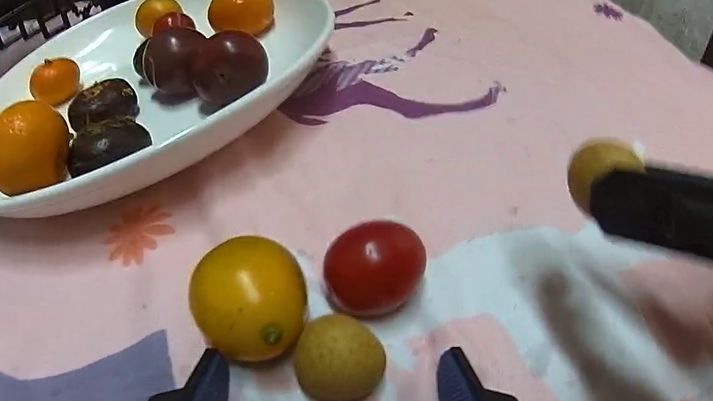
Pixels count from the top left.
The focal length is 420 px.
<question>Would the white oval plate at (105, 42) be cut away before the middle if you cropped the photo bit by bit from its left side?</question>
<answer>yes</answer>
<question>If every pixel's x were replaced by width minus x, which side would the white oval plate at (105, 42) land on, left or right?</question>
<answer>right</answer>
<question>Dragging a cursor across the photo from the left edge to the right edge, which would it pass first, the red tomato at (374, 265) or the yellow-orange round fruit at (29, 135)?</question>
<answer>the yellow-orange round fruit</answer>
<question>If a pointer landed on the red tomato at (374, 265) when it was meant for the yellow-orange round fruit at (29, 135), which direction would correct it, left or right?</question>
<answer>left</answer>
